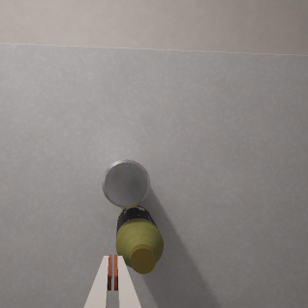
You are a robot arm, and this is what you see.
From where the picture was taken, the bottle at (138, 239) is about 11 inches away.
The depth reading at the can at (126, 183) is 11 inches.
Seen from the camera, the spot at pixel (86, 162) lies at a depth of 16 inches.
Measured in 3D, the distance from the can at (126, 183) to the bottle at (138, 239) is 3 inches.
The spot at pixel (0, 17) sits 46 inches from the camera.
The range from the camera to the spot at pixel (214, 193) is 17 inches.
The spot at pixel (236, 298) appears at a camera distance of 17 inches.
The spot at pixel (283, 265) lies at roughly 18 inches from the camera.
